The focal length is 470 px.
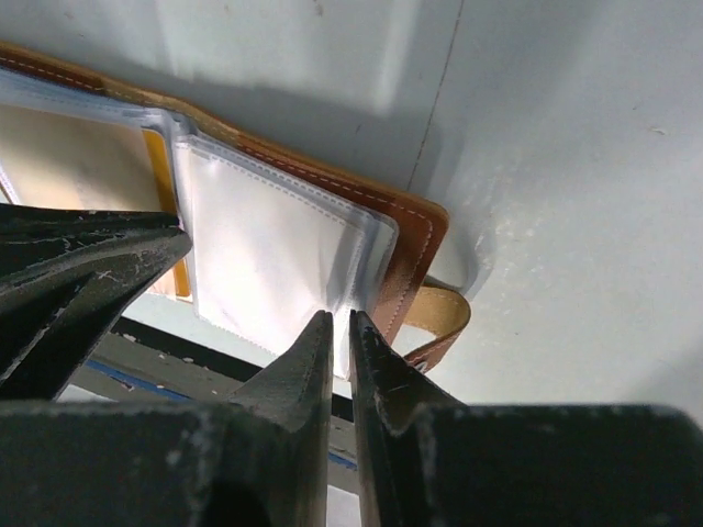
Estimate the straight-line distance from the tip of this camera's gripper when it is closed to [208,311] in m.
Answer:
0.075

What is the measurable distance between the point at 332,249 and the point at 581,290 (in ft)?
0.237

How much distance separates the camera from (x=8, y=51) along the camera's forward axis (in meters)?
0.129

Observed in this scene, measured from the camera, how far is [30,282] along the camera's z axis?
10.6 cm

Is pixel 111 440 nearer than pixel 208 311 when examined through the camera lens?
Yes

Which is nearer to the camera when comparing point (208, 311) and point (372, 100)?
point (372, 100)

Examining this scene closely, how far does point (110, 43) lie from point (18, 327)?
0.251 feet

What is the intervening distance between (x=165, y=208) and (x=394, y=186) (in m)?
0.076

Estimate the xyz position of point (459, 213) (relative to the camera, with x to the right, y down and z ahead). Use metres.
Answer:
(0.029, -0.013, 0.128)

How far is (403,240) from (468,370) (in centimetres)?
7.6

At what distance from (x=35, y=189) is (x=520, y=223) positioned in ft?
0.545

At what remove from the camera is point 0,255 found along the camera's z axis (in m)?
0.103

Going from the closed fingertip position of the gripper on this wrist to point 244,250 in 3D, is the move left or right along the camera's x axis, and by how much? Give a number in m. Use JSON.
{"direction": "left", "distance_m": 0.032}

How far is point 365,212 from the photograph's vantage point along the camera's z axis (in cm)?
12.8

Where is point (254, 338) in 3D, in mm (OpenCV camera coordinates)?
(-42, 32, 203)

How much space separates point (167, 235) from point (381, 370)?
84 mm

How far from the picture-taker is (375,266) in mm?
140

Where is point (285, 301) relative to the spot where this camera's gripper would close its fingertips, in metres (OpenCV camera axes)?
(-0.020, -0.004, 0.020)

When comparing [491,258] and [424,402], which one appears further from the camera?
[491,258]

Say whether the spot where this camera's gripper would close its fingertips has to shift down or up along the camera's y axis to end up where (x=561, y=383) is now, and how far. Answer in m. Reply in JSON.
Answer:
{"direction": "down", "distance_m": 0.026}

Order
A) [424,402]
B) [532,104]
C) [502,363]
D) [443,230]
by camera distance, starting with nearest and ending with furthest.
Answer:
[424,402], [532,104], [443,230], [502,363]

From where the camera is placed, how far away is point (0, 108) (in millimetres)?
145

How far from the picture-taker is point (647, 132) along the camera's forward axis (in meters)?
0.097

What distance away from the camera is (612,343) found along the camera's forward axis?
14.7cm

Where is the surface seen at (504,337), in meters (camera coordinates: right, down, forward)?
(0.052, 0.025, 0.161)

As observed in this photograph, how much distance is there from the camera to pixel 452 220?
0.428ft

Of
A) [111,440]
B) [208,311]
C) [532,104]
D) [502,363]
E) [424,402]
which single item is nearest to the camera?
[111,440]
